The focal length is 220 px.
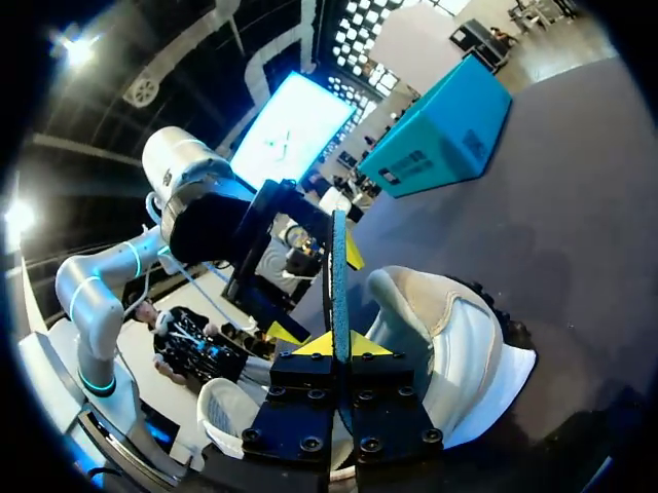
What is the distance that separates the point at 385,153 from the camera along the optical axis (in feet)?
1.402

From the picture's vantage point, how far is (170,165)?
18.3 cm

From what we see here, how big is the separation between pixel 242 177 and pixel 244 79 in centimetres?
443.0

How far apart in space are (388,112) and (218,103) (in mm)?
4854

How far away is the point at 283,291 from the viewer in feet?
10.282

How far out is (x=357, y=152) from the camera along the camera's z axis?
6.131 meters

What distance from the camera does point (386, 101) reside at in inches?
212.65

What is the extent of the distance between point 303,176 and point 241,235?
160.7 centimetres

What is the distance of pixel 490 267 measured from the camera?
0.597 feet

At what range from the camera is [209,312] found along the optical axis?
3.742m

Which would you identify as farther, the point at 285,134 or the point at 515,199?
the point at 285,134

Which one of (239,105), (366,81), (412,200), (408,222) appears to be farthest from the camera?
(366,81)

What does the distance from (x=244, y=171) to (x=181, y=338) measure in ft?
4.648

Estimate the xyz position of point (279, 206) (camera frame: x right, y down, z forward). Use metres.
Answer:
(-0.056, -0.040, 0.181)

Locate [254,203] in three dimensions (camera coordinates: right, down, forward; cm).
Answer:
(-7.9, -4.3, 17.7)

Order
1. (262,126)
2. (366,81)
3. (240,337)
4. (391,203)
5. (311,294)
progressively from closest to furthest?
(391,203), (311,294), (262,126), (240,337), (366,81)

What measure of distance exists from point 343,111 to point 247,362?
190.5 cm

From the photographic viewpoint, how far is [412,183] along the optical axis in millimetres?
467

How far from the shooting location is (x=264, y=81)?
166.18 inches

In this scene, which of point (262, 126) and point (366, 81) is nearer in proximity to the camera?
point (262, 126)

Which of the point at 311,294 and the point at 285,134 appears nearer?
the point at 311,294

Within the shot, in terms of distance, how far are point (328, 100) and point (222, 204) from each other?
1.623 m

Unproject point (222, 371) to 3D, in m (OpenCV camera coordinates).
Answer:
(-0.761, 0.748, 1.060)
